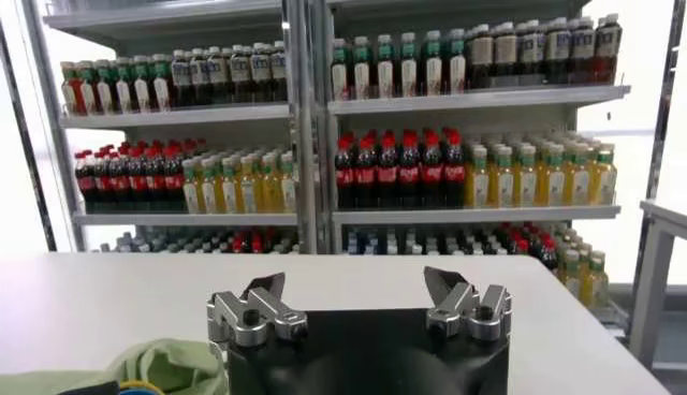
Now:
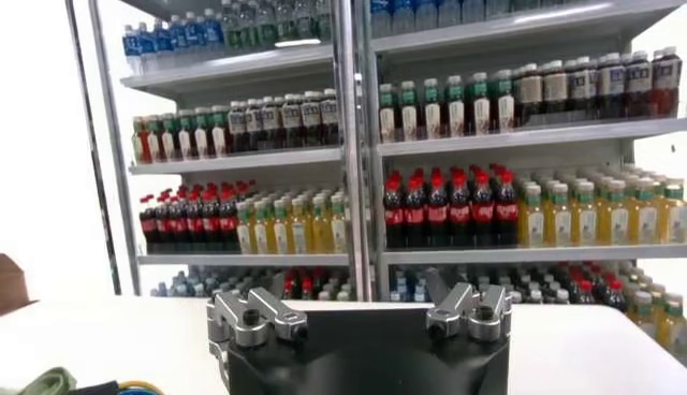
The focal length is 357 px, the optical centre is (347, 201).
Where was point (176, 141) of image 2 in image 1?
[114, 91]
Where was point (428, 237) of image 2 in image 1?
[378, 198]
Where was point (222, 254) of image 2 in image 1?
[168, 214]
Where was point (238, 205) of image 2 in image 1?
[184, 163]
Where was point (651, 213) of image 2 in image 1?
[584, 176]
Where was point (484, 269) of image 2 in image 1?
[432, 231]
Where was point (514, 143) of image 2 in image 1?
[463, 105]
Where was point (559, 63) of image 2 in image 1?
[510, 25]
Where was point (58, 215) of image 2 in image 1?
out of view
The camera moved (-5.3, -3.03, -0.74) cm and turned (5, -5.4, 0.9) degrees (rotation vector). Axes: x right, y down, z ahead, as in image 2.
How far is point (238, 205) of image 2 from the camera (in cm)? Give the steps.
Same point in image 1: (184, 163)
Lens distortion: small
With the camera's turn undone = (184, 163) rotated by (-5, 5.4, -0.9) degrees = (223, 197)
Disparity in x = 223 − 238 = -15 px
Pixels from centre = 223 − 347 = -124 px
Depth = (focal length × move right − pixels from centre × move ahead) ÷ disparity = (357 × (-5.3) − (-124) × (-0.74)) ÷ (-15) = (-1892.1 − 91.76) ÷ (-15) = -1983.86 ÷ (-15) = 132.3 cm
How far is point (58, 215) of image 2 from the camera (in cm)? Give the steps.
Same point in image 1: out of view, so can't triangulate
Depth ≈ 238.0 cm
